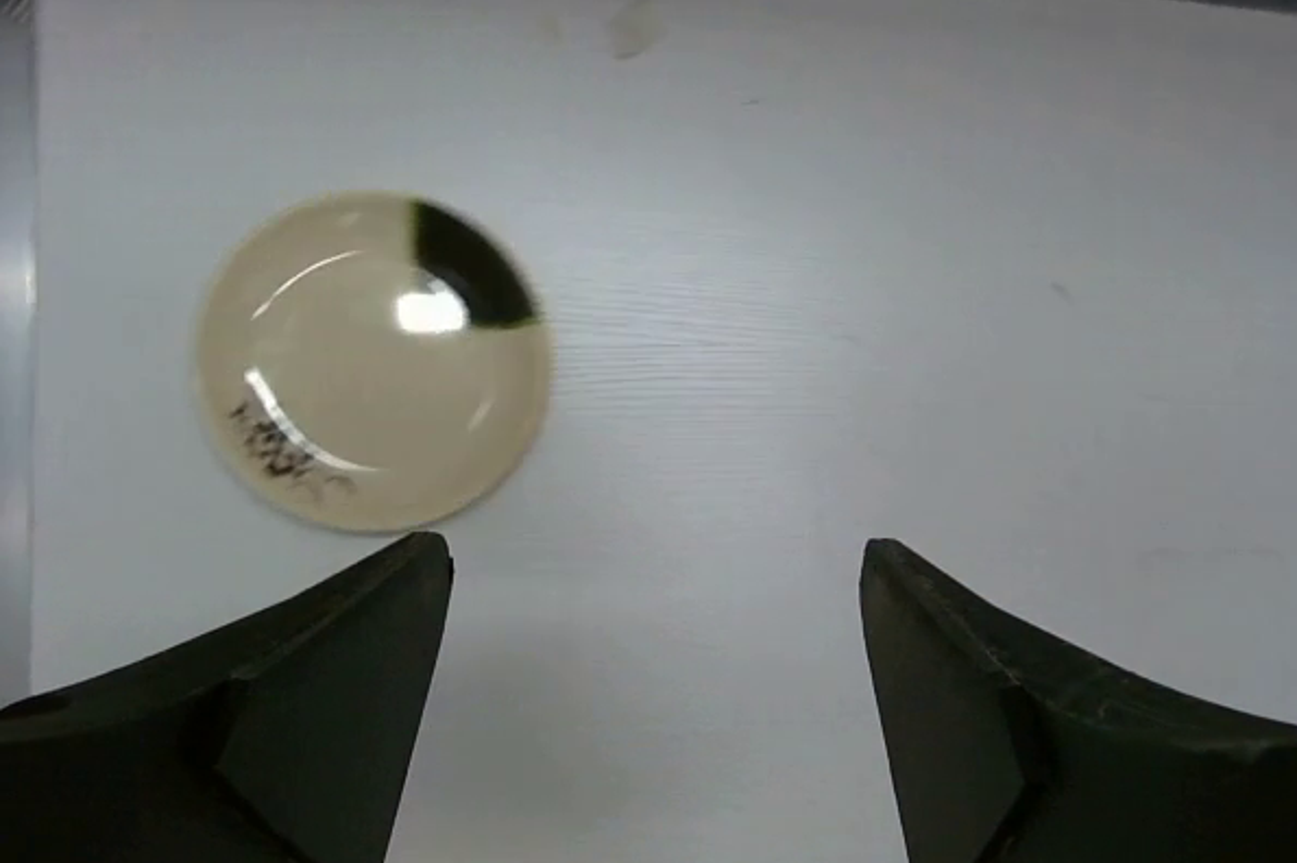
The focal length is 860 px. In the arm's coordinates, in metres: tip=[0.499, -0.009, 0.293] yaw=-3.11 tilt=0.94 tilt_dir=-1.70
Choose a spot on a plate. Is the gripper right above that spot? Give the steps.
Plate: pixel (376, 354)
Going straight down, the gripper lands at: (559, 514)
Offset right in the picture ≈ -0.087 m
Offset up in the picture ≈ 0.076 m
Picture right, in the arm's axes = (cos(yaw), sin(yaw)) = (cos(-3.11), sin(-3.11)) = (-1.000, -0.032)
Picture up, in the arm's axes = (-sin(yaw), cos(yaw)) = (0.032, -1.000)
Move = offset right * picture right + offset up * picture up = -0.087 * (-1.000, -0.032) + 0.076 * (0.032, -1.000) = (0.089, -0.073) m
Target = tip + move = (0.499, -0.009) + (0.089, -0.073) = (0.588, -0.082) m
Distance to move = sqrt(0.089^2 + (-0.073)^2) = 0.115 m
Lined up (within 0.02 m)? 0.115 >= 0.02, so no
